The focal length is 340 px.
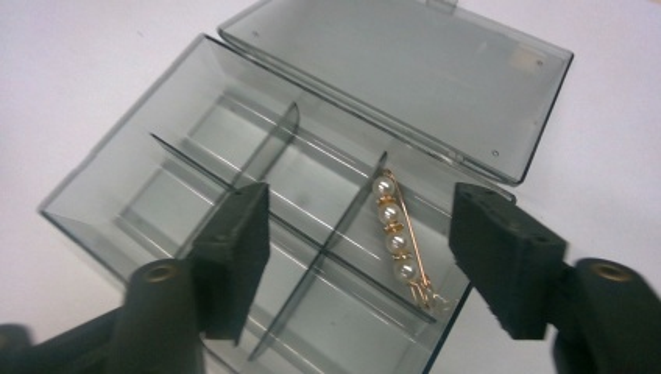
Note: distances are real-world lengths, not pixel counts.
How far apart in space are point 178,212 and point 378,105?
13.5cm

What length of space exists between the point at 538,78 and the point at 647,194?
86 mm

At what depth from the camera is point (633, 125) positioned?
193mm

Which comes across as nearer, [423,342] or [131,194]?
[423,342]

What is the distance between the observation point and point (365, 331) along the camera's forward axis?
0.168m

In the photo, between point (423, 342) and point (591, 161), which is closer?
point (423, 342)

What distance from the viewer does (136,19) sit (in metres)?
0.257

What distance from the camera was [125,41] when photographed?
0.251 meters

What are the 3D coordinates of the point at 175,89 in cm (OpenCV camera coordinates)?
(-8.6, -5.5, 18.8)

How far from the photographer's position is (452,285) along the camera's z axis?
6.78 inches

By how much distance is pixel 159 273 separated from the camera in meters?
0.067

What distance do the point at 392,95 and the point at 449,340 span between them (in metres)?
0.140

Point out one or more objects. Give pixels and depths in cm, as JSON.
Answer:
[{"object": "open box", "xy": [194, 165], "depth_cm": 20.6}]

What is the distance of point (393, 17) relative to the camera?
8.99 inches

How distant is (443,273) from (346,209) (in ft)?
0.199

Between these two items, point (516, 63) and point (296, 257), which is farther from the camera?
point (516, 63)

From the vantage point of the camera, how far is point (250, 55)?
0.595 ft

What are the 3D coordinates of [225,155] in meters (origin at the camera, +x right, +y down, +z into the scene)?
(-0.064, -0.020, 0.209)
